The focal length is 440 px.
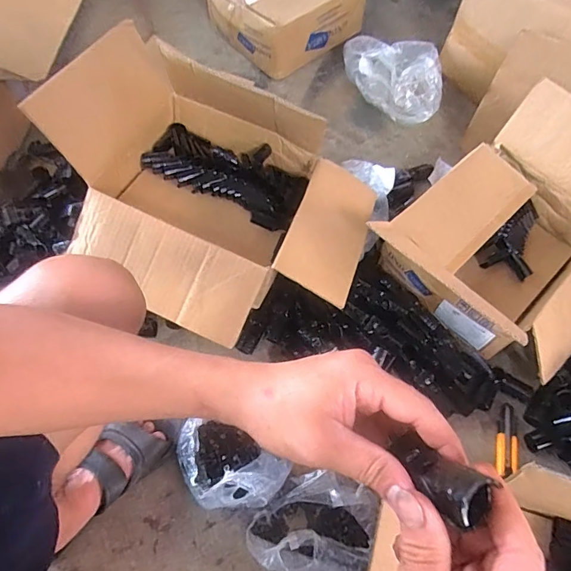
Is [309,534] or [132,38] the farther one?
[132,38]

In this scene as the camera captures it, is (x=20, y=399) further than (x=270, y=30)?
No

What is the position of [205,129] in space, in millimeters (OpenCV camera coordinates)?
(-157, -305, 855)

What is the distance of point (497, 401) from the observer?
0.78 metres

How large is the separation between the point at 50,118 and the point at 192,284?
0.32 m

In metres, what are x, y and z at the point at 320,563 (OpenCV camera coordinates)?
(0.050, 0.391, 0.614)

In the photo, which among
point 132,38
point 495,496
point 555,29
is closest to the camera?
point 495,496

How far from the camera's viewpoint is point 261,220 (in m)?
0.82

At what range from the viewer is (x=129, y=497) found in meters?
0.68

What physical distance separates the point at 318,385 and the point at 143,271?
0.47 m

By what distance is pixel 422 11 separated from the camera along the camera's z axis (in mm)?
1315

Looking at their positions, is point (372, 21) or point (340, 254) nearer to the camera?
point (340, 254)

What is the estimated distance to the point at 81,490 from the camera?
62.6 cm

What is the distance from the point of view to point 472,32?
1.04m

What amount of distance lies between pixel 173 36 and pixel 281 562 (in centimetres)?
133.9

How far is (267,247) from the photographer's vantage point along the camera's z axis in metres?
0.79

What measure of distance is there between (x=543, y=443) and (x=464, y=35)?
0.93 meters

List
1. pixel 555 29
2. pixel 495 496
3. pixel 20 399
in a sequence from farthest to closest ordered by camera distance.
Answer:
pixel 555 29 → pixel 20 399 → pixel 495 496

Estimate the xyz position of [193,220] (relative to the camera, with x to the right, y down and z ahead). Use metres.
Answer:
(-0.171, -0.120, 0.812)

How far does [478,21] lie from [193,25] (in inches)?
29.99

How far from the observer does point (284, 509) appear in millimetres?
677

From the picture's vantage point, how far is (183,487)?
68.7 centimetres

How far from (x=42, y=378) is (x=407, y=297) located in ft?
2.14
